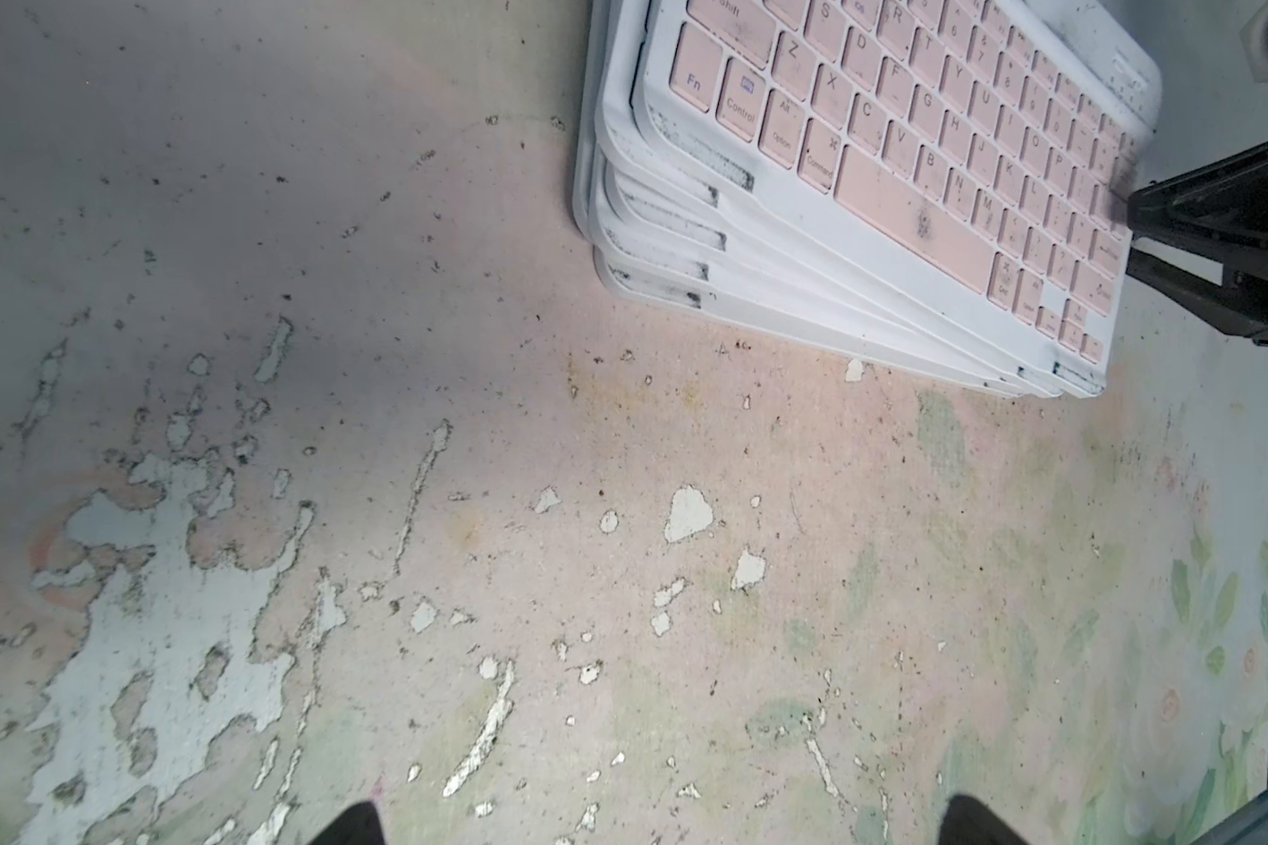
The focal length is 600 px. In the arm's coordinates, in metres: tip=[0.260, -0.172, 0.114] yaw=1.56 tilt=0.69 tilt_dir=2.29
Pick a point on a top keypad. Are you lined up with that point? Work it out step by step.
Top keypad: at (920, 123)
Where the gripper would land, going straight down: (493, 620)
Gap right in the picture ≈ 0.139 m
Gap up in the picture ≈ 0.155 m
Picture right, in the arm's axes = (cos(yaw), sin(yaw)) = (cos(1.56), sin(1.56)) = (0.011, 1.000)
Picture up, in the arm's axes = (-sin(yaw), cos(yaw)) = (-1.000, 0.011)
Move = gap right · picture right + gap up · picture up = 0.139 · (0.011, 1.000) + 0.155 · (-1.000, 0.011) = (-0.153, 0.141) m
New position = tip + move = (0.260, -0.172) + (-0.153, 0.141) = (0.107, -0.031) m
Length of the move = √((-0.153)² + 0.141²) = 0.208 m
Lined up (within 0.02 m)? 0.208 ≥ 0.02, so no
